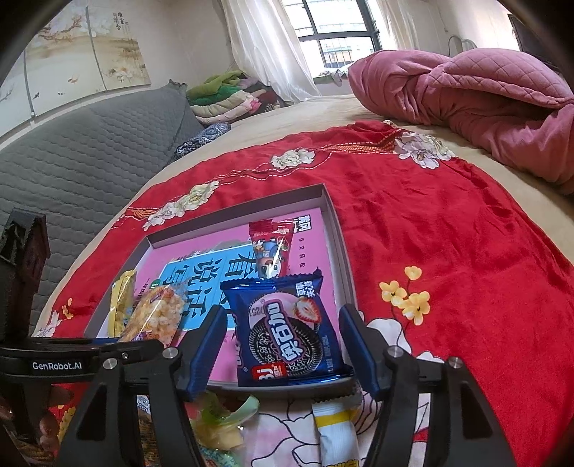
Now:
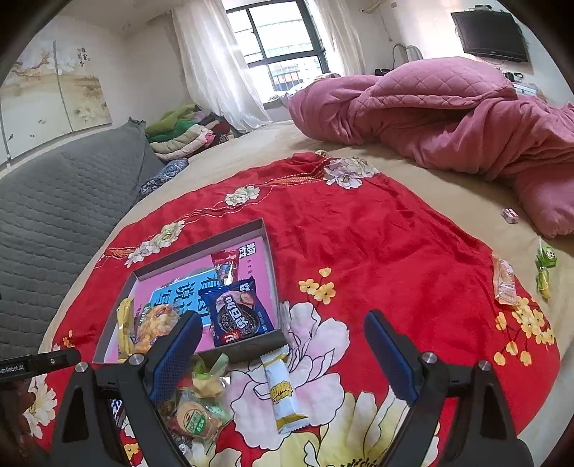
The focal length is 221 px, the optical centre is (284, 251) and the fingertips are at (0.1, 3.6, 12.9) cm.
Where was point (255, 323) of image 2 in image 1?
[314, 354]
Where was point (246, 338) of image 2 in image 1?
[295, 382]
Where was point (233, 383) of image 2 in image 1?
[259, 433]
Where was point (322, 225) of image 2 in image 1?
[401, 205]
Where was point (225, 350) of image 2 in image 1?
[254, 392]
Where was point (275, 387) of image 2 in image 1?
[334, 465]
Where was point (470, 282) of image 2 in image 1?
[567, 316]
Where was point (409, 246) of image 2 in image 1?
[509, 255]
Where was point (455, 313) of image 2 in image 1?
[551, 356]
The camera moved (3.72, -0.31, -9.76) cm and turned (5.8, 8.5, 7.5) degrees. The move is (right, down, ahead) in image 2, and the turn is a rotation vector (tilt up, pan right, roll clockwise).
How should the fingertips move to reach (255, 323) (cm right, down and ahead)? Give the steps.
Same point in image 1: (314, 354)
Lens distortion: small
Without the rotation = (314, 354) rotated by (-5.8, -8.5, -7.5) degrees = (297, 378)
Shift in y = 378 − 323 = 55 px
Pixels from centre = 378 − 251 = 127 px
Depth = (focal length × move down − pixels from centre × move ahead) ÷ shift = (221 × (-0.31) − 127 × (-9.76)) ÷ 55 = (-68.51 − (-1239.52)) ÷ 55 = 1171.01 ÷ 55 = 21.3 cm
Right of the camera ≈ -2.9 cm
Down from the camera ≈ 7.3 cm
Offset = (right, down, depth) − fingertips = (-2.9, 7.3, 21.3) − (0.1, 3.6, 12.9) = (-3.0, 3.7, 8.4) cm
Would closing now pinch that exact spot? no
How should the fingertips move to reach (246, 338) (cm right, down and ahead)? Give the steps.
Same point in image 1: (295, 382)
Lens distortion: large, but it has little effect on this depth
Without the rotation = (295, 382) rotated by (-5.8, -8.5, -7.5) degrees = (282, 413)
Shift in y = 413 − 338 = 75 px
Pixels from centre = 413 − 251 = 162 px
Depth = (focal length × move down − pixels from centre × move ahead) ÷ shift = (221 × (-0.31) − 162 × (-9.76)) ÷ 75 = (-68.51 − (-1581.12)) ÷ 75 = 1512.61 ÷ 75 = 20.2 cm
Right of the camera ≈ -3.7 cm
Down from the camera ≈ 8.5 cm
Offset = (right, down, depth) − fingertips = (-3.7, 8.5, 20.2) − (0.1, 3.6, 12.9) = (-3.8, 4.9, 7.3) cm
Would closing now pinch that exact spot? no
